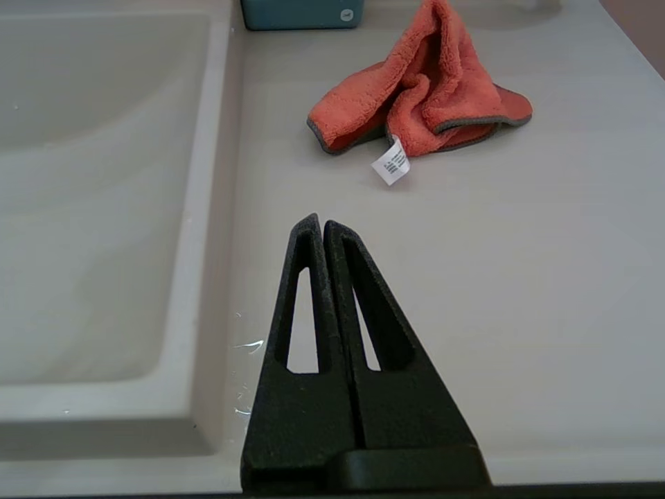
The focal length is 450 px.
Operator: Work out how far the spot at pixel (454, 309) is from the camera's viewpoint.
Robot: 26.4 cm
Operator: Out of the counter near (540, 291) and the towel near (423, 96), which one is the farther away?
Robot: The towel
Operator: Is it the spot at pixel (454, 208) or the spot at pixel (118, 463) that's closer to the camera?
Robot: The spot at pixel (118, 463)
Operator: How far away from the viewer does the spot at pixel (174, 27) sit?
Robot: 33.3 cm
